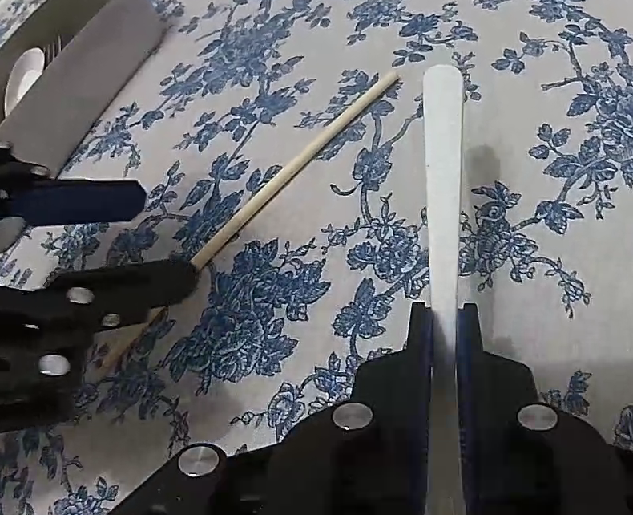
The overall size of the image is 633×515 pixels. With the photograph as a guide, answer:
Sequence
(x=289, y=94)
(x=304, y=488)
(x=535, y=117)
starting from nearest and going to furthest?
1. (x=304, y=488)
2. (x=535, y=117)
3. (x=289, y=94)

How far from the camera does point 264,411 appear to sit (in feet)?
0.573

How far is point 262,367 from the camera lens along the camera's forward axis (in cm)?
18.3

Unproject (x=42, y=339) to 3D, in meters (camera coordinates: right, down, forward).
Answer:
(-0.077, 0.024, 0.121)

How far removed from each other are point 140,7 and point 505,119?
258 millimetres

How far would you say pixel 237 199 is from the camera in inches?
8.95

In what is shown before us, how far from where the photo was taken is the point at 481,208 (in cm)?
18.8

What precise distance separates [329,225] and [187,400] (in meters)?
0.093

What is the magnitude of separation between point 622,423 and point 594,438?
0.085 meters

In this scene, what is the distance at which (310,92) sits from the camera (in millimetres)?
251

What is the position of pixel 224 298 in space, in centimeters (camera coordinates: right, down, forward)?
(-3.9, 1.7, 20.3)

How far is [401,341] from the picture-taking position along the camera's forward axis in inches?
6.77

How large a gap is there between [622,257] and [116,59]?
319 millimetres

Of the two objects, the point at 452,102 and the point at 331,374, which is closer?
the point at 452,102

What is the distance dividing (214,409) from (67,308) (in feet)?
0.237

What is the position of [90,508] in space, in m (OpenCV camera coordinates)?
(-0.101, 0.106, 0.174)

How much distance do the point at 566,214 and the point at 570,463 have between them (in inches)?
5.27

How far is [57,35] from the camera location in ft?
1.170

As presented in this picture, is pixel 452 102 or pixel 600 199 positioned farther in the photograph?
pixel 600 199

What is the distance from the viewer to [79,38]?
0.873 ft

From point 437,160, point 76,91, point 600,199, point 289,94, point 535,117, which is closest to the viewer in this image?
point 437,160

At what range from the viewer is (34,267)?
9.90 inches

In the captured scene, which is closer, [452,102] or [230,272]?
[452,102]
